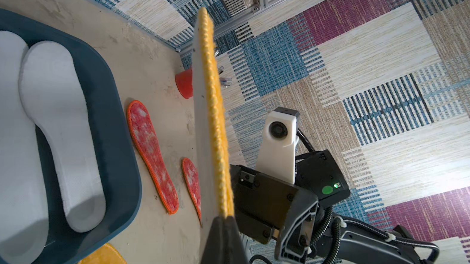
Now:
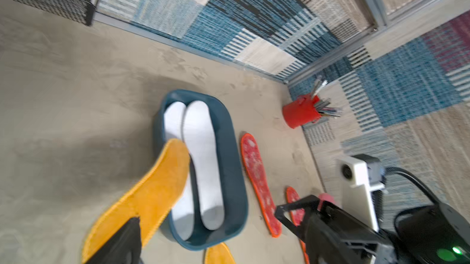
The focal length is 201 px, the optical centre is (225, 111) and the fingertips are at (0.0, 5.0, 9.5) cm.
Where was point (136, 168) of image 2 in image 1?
out of view
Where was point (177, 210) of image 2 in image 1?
[7, 224]
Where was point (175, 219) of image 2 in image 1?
[2, 240]
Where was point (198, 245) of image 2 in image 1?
out of view
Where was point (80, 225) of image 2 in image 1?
out of view
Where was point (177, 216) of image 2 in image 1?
[7, 233]
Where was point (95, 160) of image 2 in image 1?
out of view
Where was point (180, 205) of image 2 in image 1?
[17, 212]
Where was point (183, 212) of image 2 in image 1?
[24, 221]
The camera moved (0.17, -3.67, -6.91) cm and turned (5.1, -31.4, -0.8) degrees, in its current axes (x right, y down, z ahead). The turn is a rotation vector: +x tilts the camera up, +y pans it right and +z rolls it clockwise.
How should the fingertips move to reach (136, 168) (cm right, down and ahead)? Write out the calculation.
Match in image 1: out of view, so can't triangulate
Estimated depth ≈ 32.1 cm
Right of the camera ≈ -14.1 cm
Down from the camera ≈ 8.6 cm
Offset = (right, down, depth) − fingertips = (-14.1, 8.6, 32.1) − (0.0, 5.0, 9.5) = (-14.1, 3.6, 22.6) cm
Would closing now pinch that exact spot? no
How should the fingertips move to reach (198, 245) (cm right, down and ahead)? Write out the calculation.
Match in image 1: out of view, so can't triangulate
Estimated depth ≈ 29.1 cm
Right of the camera ≈ -3.9 cm
Down from the camera ≈ 18.3 cm
Offset = (right, down, depth) − fingertips = (-3.9, 18.3, 29.1) − (0.0, 5.0, 9.5) = (-3.9, 13.3, 19.6) cm
Would closing now pinch that exact spot? no
